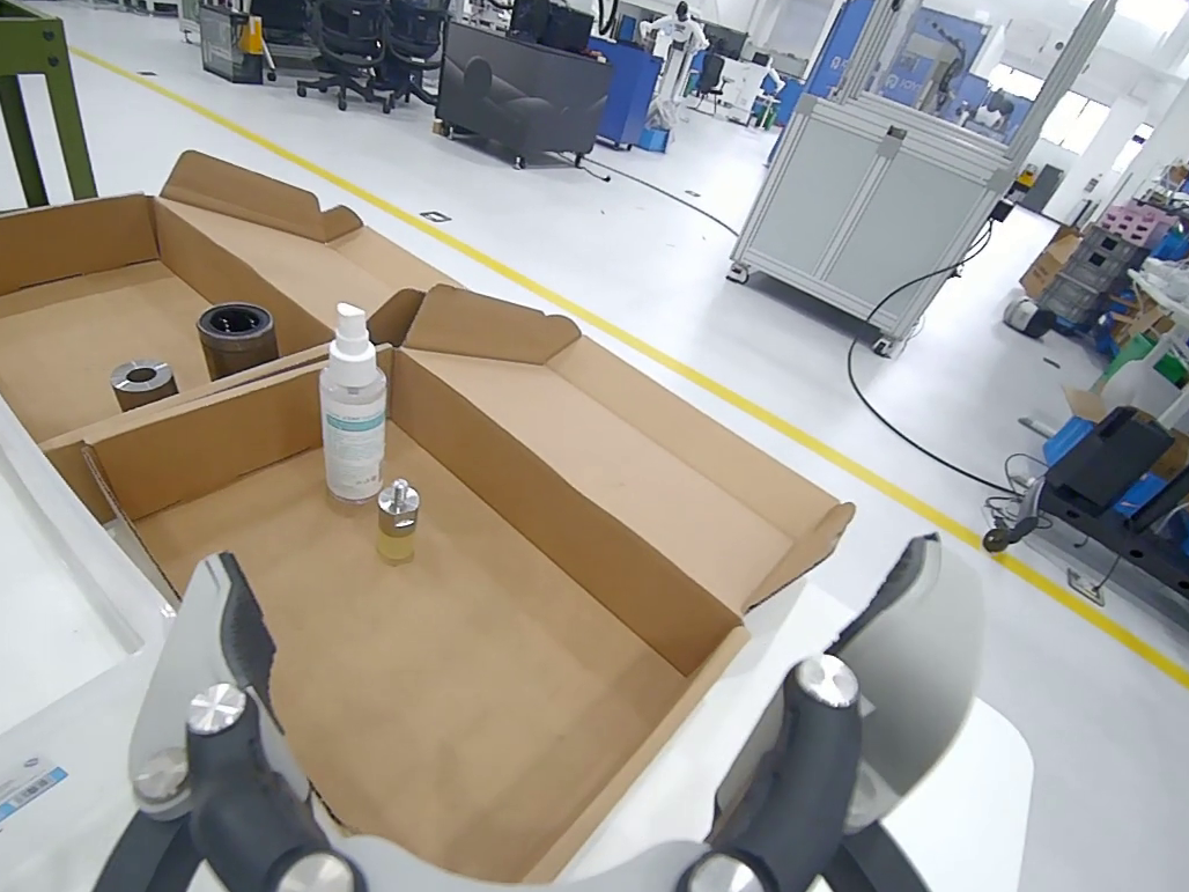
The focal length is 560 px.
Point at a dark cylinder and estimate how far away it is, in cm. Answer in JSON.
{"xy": [230, 340], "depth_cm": 38.0}
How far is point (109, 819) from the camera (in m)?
0.243
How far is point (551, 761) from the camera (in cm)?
29.9
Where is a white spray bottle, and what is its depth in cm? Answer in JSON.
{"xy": [354, 404], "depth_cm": 33.2}
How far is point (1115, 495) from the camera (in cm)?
153.5
